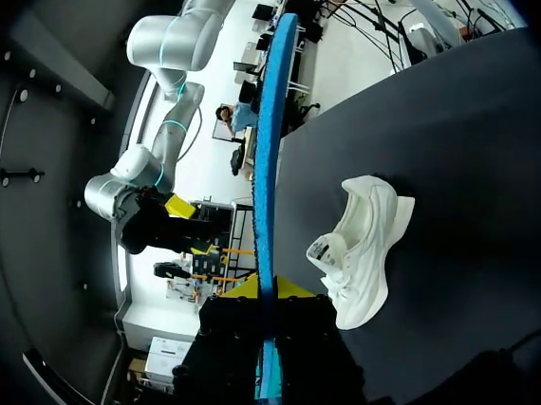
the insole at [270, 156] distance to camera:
7.1 centimeters
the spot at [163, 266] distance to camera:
235.6 centimeters
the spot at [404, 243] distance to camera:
27.5 centimeters
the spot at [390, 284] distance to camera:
28.3 centimeters
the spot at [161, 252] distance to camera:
303.7 centimeters
